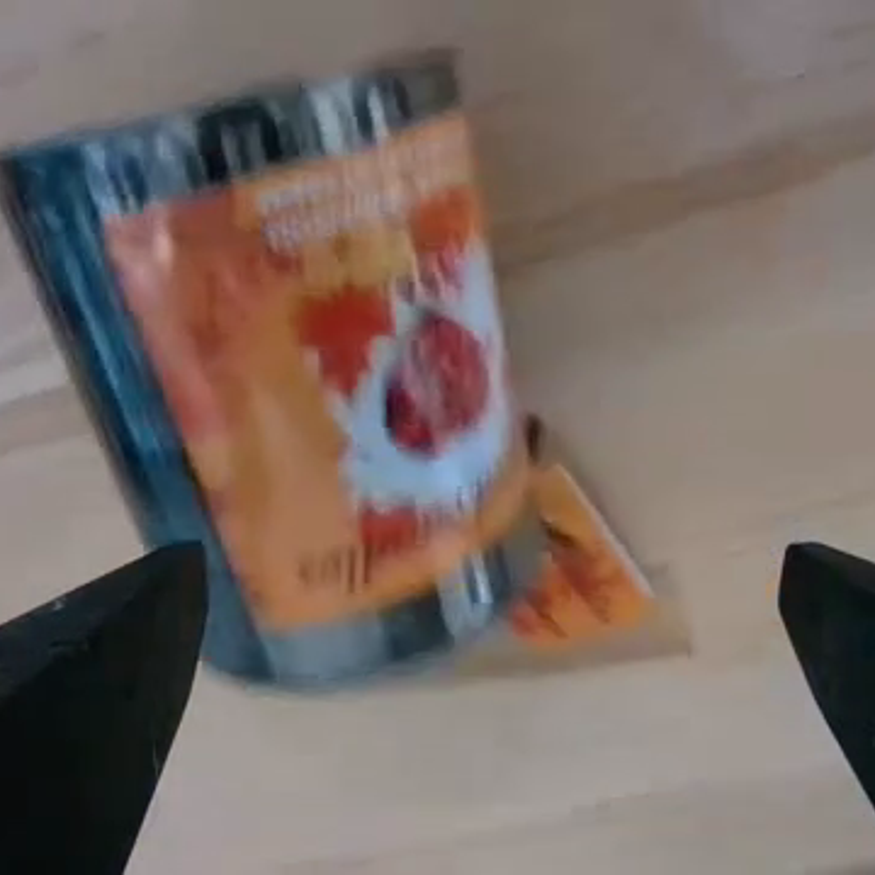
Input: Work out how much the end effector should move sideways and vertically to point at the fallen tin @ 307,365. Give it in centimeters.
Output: 2.6 centimeters to the left and 2.7 centimeters up
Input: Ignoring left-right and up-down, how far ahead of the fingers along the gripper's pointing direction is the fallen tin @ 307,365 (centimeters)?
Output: about 1.3 centimeters
